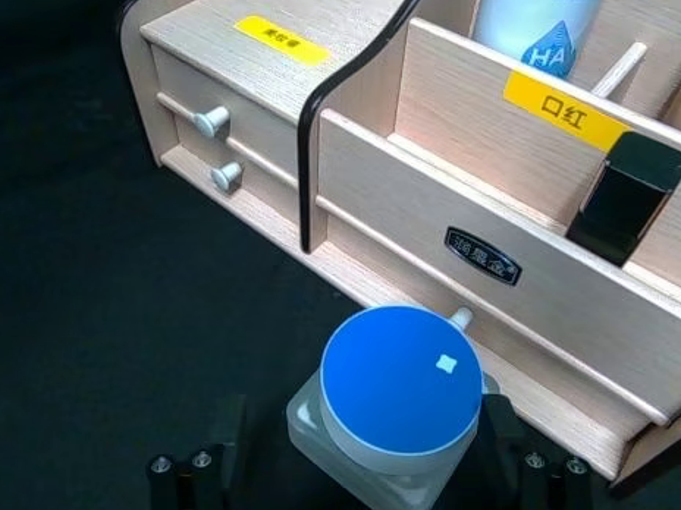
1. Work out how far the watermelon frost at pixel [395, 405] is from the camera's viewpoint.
about 185mm
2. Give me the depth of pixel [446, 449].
about 178mm
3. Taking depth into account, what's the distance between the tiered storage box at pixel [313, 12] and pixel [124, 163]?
about 136mm
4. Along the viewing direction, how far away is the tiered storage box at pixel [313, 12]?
about 276mm
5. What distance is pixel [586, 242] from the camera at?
about 180mm
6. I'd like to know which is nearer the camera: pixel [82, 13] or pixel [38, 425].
pixel [38, 425]
